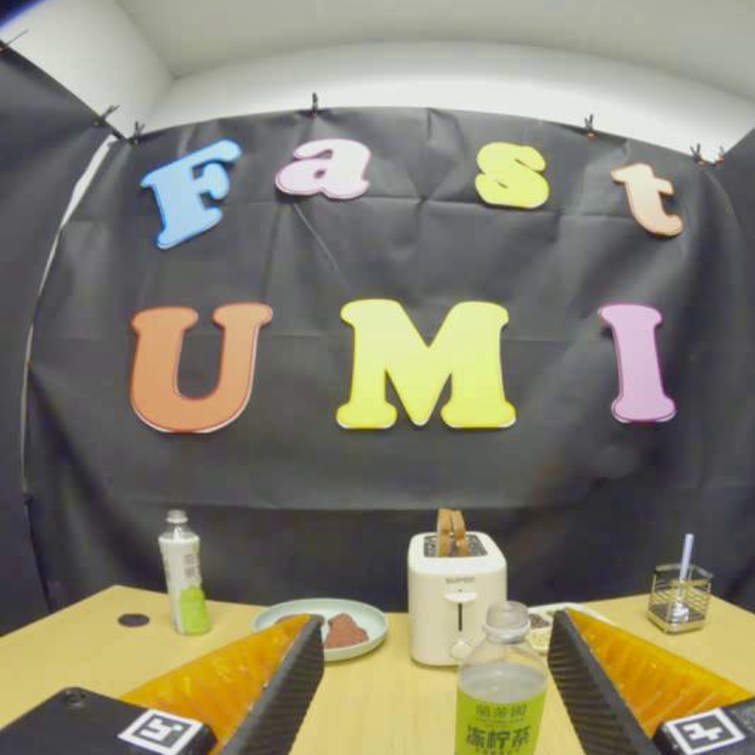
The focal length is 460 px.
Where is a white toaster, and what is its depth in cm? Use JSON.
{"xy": [458, 581], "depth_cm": 49.3}
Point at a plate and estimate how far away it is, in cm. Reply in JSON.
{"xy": [376, 619], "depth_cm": 61.4}
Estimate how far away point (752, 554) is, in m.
0.870
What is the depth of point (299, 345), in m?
0.800
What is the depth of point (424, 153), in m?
0.881
